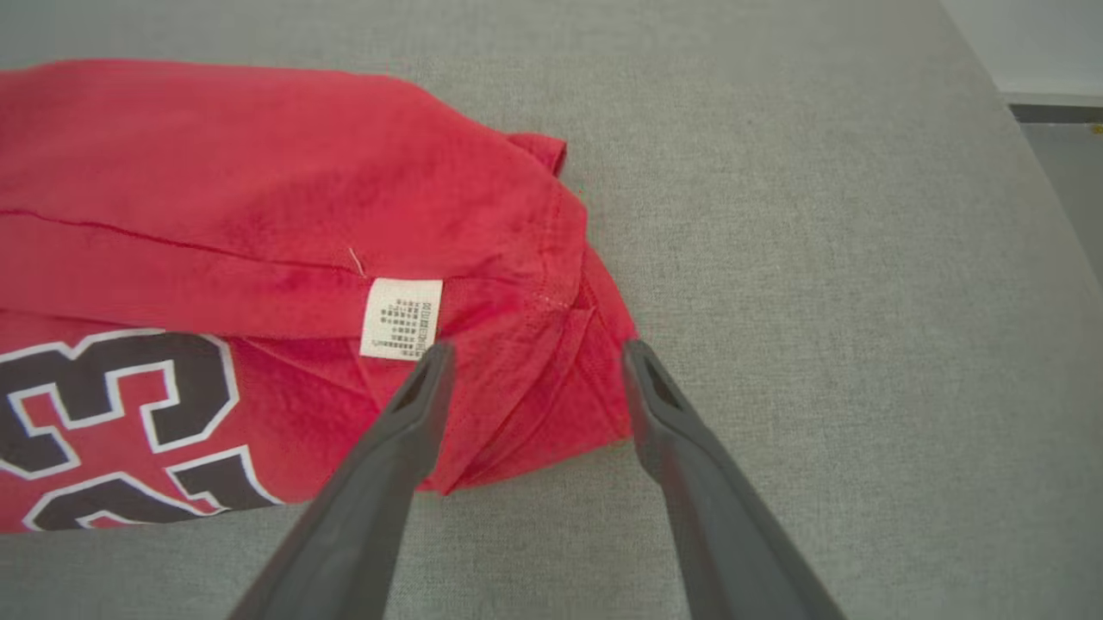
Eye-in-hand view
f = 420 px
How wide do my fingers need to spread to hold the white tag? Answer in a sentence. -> In reality, the white tag is 2.7 cm wide.
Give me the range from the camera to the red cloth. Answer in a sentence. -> The red cloth appears at a camera distance of 15.9 cm.
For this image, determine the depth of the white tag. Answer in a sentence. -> From where the picture was taken, the white tag is about 16.0 cm away.
